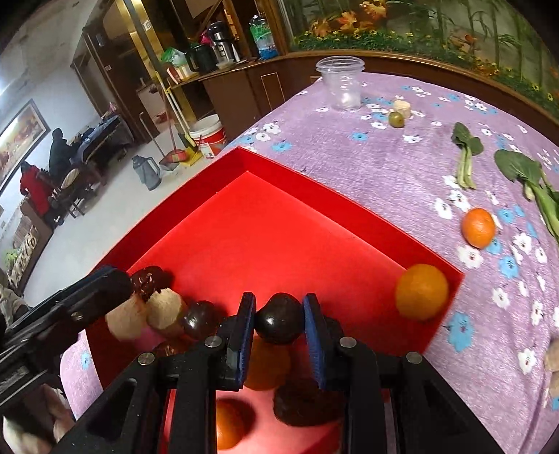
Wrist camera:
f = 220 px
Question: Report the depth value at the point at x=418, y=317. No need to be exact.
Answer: About 4 inches.

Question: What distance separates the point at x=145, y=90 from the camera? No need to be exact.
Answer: 125 inches.

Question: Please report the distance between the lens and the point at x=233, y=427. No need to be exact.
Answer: The depth is 3 inches.

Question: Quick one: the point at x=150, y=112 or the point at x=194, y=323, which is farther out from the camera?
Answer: The point at x=150, y=112 is the more distant one.

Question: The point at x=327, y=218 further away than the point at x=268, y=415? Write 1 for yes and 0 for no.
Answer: 1

